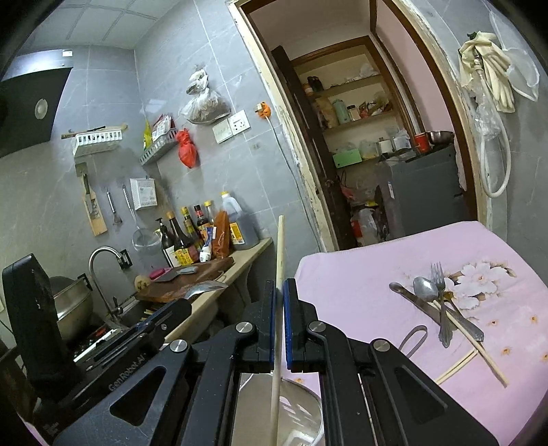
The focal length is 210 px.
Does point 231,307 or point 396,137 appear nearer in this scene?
point 231,307

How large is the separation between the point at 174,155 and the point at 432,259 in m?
1.12

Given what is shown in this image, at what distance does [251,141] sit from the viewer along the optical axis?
0.78m

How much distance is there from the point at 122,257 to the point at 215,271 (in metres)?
0.48

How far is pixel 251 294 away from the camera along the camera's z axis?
0.99m

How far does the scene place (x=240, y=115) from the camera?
75.0cm

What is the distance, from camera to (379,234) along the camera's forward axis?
1554mm

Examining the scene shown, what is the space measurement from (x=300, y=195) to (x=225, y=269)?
0.39 m

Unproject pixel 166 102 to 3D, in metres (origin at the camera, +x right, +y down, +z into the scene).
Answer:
(-0.582, -0.692, 0.854)

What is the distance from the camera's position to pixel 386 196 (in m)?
1.21

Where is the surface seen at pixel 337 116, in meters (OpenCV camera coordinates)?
(0.576, -1.075, 1.687)

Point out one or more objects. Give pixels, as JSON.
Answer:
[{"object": "metal cup", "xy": [301, 412]}, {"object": "upright wooden chopstick", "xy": [279, 268]}]

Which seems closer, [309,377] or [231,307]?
[309,377]

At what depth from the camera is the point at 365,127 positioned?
1.68 metres

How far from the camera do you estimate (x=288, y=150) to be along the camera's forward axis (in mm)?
749

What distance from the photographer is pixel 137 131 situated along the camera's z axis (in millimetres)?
901

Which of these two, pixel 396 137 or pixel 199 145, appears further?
pixel 396 137

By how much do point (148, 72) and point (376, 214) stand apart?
1942 millimetres
